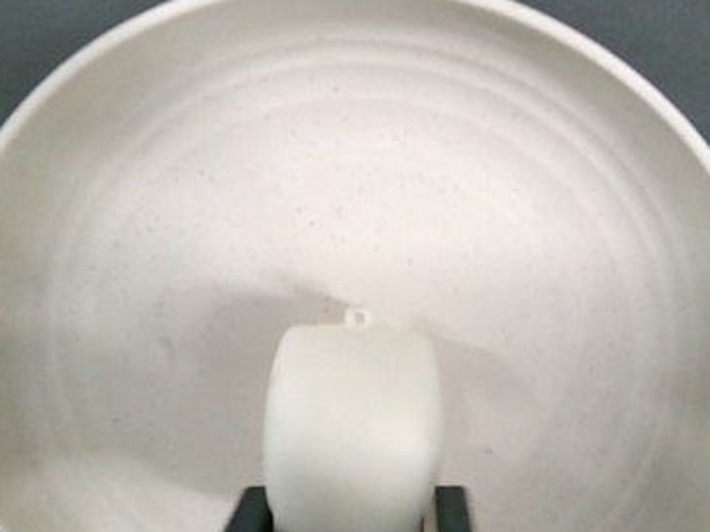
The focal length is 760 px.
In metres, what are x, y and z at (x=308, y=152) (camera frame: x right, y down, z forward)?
(-0.011, -0.027, 0.183)

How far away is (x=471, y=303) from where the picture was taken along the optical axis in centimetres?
19.3

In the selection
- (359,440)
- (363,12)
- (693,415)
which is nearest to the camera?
(359,440)

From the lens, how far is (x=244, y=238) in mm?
191

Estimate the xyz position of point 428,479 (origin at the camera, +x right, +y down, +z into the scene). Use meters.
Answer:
(0.014, 0.041, 0.146)

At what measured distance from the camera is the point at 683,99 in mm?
175

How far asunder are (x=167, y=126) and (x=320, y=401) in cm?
7.7

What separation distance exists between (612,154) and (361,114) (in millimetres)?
59

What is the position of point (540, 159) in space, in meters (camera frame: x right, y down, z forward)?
(0.044, -0.025, 0.178)

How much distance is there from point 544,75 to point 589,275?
0.170 ft

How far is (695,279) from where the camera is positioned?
7.03 inches

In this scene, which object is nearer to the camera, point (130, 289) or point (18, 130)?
point (18, 130)

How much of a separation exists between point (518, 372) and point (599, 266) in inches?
1.38

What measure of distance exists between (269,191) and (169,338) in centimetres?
4.8

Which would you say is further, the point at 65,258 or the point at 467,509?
the point at 65,258

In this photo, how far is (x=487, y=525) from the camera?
21.0cm

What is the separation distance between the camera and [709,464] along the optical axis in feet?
0.62

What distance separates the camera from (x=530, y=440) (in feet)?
0.67

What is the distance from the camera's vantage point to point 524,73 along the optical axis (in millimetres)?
168

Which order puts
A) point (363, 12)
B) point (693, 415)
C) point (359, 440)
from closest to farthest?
1. point (359, 440)
2. point (363, 12)
3. point (693, 415)

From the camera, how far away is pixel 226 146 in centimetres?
18.3

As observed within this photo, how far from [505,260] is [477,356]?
2.7 cm

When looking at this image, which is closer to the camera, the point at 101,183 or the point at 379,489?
the point at 379,489
